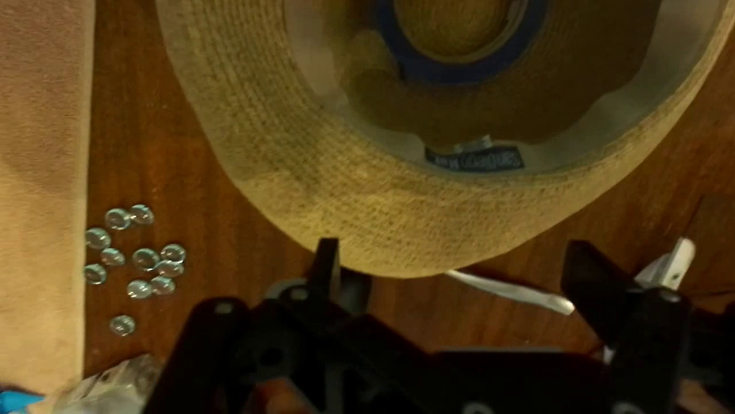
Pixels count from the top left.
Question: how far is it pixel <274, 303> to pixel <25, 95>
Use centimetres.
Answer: Approx. 30.7cm.

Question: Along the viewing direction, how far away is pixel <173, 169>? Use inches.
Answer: Approx. 13.1in.

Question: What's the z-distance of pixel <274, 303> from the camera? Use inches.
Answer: Approx. 4.5in.

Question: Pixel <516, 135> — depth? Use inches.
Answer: Approx. 9.8in.

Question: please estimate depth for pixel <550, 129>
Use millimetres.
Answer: Approx. 242mm.

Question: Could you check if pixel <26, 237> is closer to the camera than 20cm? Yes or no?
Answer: No.

